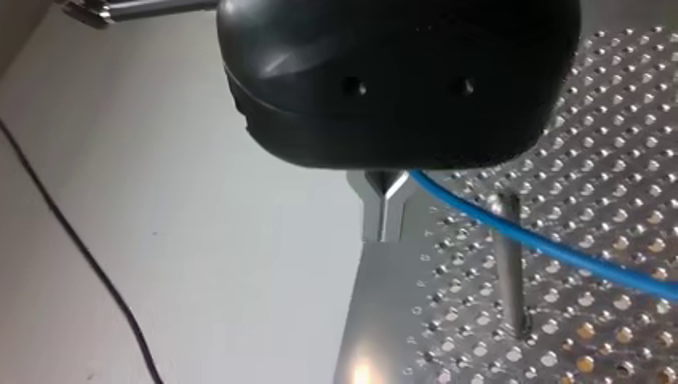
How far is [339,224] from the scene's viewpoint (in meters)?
0.394

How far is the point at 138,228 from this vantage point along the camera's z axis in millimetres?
474

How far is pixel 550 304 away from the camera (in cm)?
30.6

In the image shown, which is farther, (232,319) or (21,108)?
(21,108)

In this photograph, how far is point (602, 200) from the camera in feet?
1.082

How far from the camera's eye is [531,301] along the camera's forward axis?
31.0 cm

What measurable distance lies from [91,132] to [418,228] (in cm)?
44.1

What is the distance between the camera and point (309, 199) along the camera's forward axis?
42.0 centimetres

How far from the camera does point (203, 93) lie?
0.552 meters

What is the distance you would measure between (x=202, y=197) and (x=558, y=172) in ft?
1.024

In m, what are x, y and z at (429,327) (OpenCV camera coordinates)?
(0.056, 0.080, 0.323)

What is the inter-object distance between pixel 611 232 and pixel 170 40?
1.812 ft

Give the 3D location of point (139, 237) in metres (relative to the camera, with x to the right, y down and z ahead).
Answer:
(-0.196, 0.029, 0.466)

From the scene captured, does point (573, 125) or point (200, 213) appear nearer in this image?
point (573, 125)

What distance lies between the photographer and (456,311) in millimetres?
323

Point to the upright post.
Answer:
[509, 268]

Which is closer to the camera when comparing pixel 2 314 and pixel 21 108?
pixel 2 314

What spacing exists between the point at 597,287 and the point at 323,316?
0.598ft
